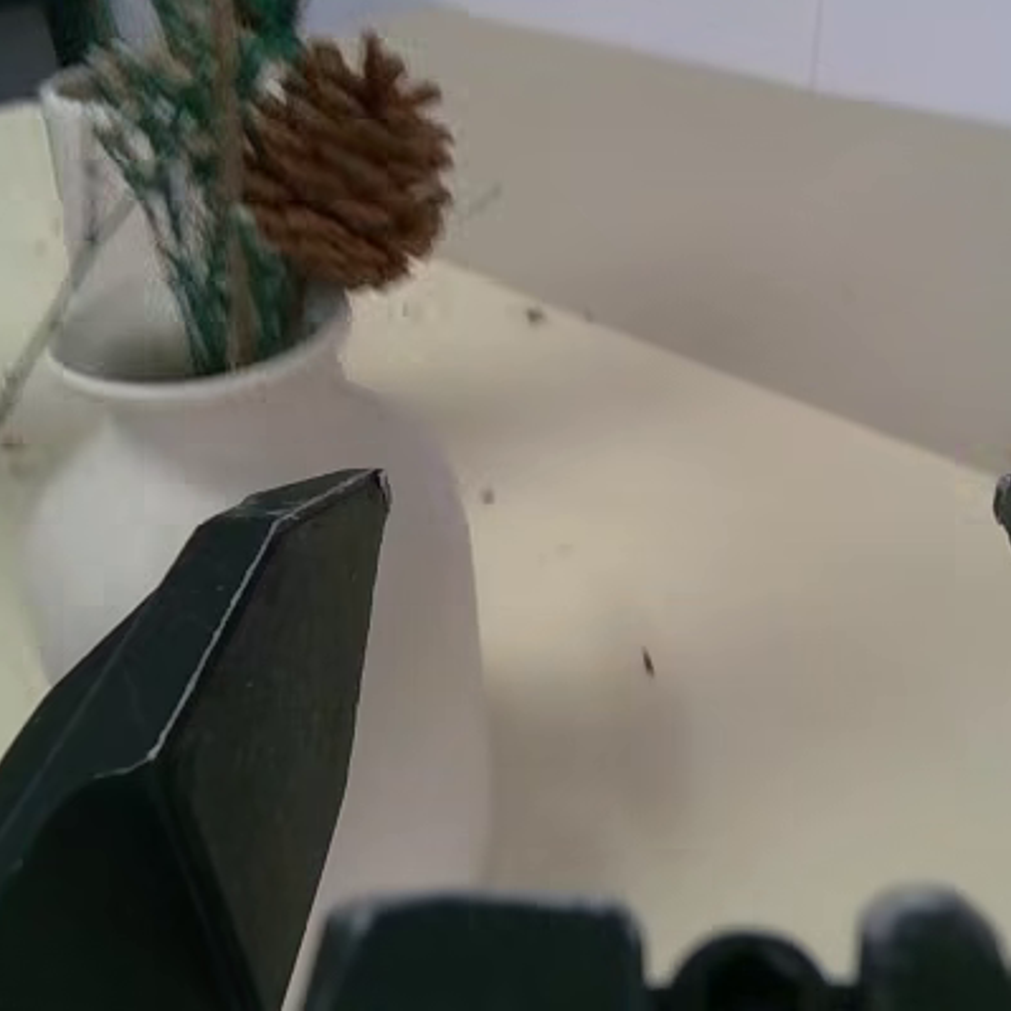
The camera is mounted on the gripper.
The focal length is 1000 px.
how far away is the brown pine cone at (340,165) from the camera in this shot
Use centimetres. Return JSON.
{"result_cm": 15.6}
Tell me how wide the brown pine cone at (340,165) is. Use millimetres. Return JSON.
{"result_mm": 34}
